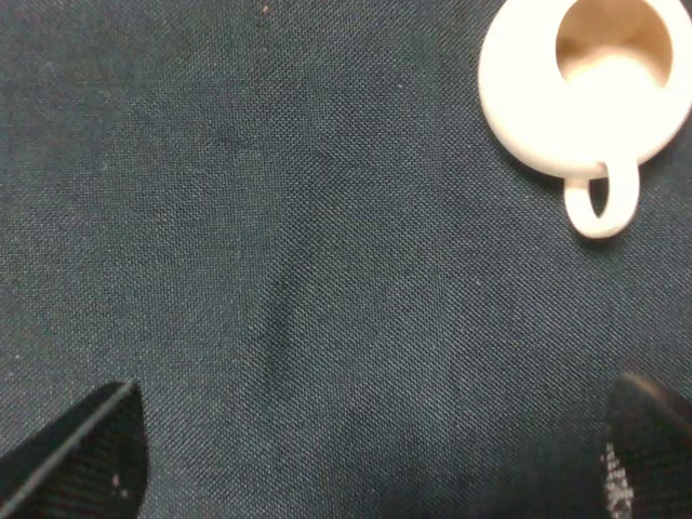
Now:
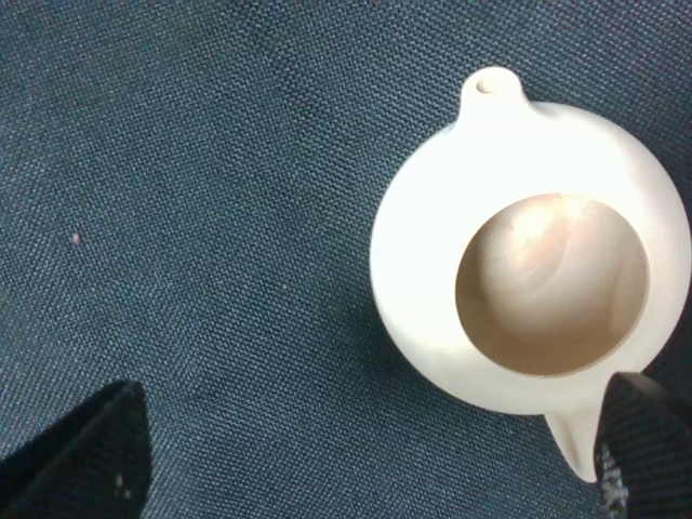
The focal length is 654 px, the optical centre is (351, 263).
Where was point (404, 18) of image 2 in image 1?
out of view
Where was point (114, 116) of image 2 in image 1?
out of view
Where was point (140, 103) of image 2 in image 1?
out of view
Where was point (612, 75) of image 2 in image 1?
out of view
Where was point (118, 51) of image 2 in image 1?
out of view
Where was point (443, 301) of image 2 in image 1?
[552, 32]
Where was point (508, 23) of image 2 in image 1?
out of view
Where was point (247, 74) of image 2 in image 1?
out of view
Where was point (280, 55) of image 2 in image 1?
out of view
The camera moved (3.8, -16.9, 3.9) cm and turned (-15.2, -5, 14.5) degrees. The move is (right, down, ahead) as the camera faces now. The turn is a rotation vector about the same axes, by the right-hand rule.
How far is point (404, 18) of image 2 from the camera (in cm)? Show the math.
Same point in image 1: out of view, so can't triangulate
Depth ≈ 20.0 cm
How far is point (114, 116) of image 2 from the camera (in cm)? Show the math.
Same point in image 1: out of view, so can't triangulate
Depth ≈ 20.5 cm
